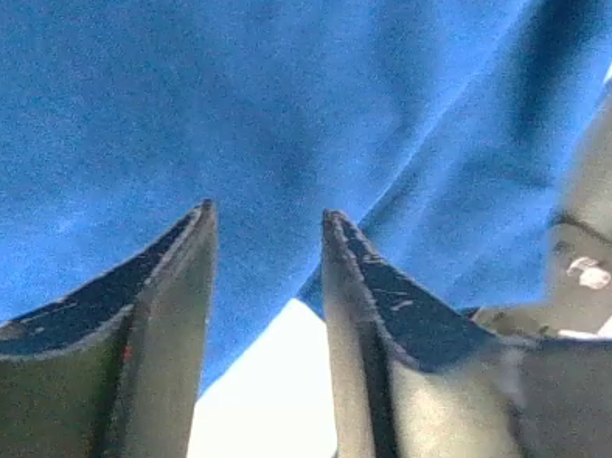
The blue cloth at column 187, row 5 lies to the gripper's left.
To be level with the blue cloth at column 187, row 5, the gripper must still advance 1.2 inches.
